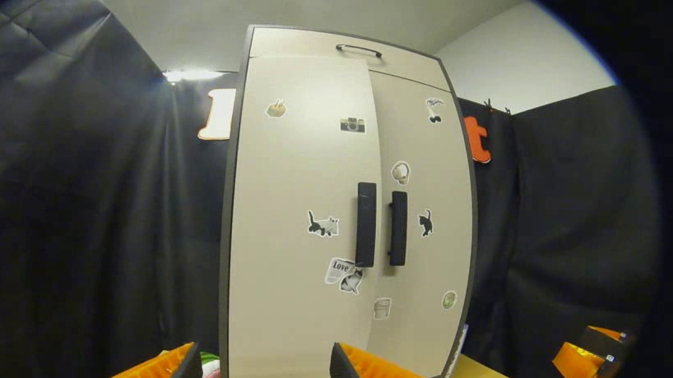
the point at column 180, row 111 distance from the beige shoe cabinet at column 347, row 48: 87.0 centimetres
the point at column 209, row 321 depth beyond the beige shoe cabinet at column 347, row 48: 26.1 centimetres
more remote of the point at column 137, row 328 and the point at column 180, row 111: the point at column 180, row 111
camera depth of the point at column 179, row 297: 84.0 centimetres
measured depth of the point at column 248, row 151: 44.0 centimetres
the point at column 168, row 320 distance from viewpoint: 77.2 centimetres
